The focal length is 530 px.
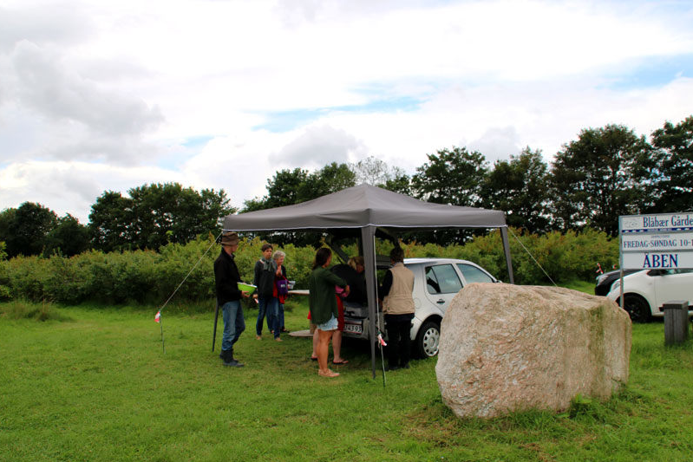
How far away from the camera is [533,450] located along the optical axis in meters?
4.17

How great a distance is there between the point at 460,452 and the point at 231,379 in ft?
12.4

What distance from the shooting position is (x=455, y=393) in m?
4.80

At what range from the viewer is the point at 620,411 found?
4.92m

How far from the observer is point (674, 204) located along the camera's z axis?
137 feet

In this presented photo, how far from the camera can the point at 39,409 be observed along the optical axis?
18.7ft

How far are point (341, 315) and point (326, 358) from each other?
863 millimetres

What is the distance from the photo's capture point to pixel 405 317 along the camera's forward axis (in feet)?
23.8

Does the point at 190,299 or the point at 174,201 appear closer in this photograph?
the point at 190,299

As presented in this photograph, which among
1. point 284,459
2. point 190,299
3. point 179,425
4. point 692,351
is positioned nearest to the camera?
point 284,459

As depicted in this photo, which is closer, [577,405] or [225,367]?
[577,405]

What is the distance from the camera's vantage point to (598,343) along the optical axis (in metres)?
5.05

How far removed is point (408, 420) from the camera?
16.5ft

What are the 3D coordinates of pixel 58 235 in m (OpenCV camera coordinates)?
(-33.75, 0.54, 63.50)

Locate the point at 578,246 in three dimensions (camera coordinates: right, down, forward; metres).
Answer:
(9.01, 0.61, 20.38)

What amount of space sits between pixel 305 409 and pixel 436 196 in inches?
1761

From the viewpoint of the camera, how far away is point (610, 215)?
142 feet

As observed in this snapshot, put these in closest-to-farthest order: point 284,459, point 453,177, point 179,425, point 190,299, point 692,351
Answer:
point 284,459
point 179,425
point 692,351
point 190,299
point 453,177

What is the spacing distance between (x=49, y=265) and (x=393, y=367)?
12.8m

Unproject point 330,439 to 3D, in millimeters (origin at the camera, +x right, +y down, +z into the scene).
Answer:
(-137, 1835, 4661)

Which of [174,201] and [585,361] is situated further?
[174,201]

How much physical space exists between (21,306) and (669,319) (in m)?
13.5

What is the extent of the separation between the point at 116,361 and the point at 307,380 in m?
3.21
